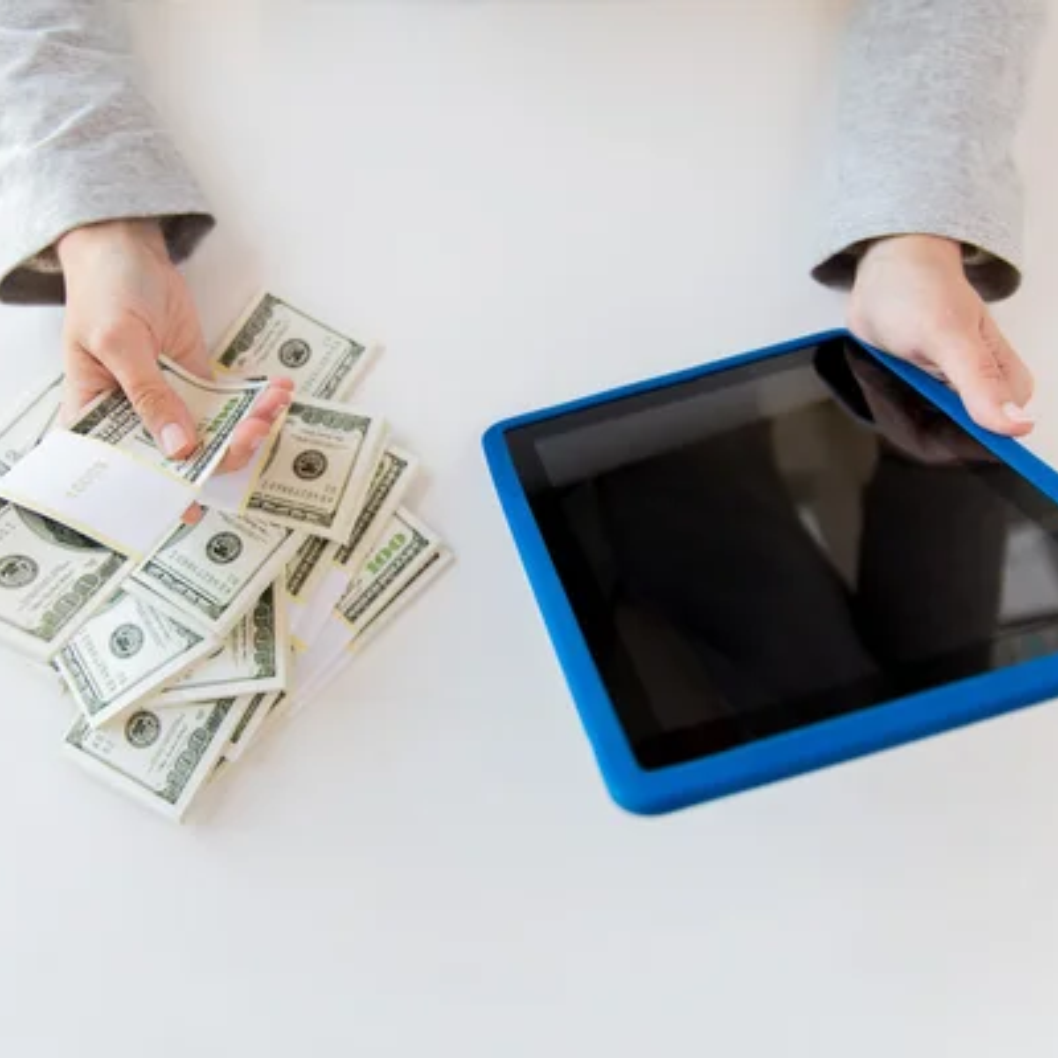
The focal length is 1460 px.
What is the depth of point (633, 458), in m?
0.676
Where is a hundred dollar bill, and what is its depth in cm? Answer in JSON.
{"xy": [14, 575], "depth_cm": 71.2}
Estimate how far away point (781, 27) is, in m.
0.888
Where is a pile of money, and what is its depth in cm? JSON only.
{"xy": [210, 564], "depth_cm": 69.3}
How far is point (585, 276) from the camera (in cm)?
80.0
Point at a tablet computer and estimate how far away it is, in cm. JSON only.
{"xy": [813, 569], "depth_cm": 62.8}
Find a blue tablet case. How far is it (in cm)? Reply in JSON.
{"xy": [876, 718], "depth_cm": 57.1}
